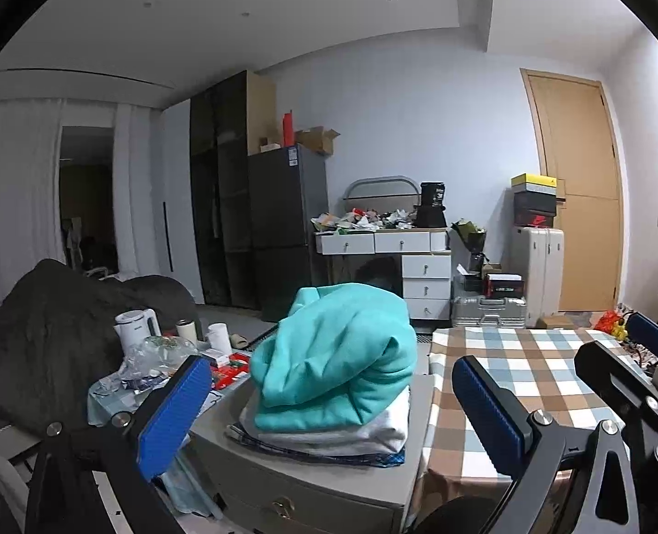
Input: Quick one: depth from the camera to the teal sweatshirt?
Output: About 242 mm from the camera.
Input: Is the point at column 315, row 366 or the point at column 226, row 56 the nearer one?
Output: The point at column 315, row 366 is closer to the camera.
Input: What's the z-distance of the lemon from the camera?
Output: I don't see any lemon in this image.
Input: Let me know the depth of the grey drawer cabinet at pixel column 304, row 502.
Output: The grey drawer cabinet at pixel column 304, row 502 sits about 258 mm away.
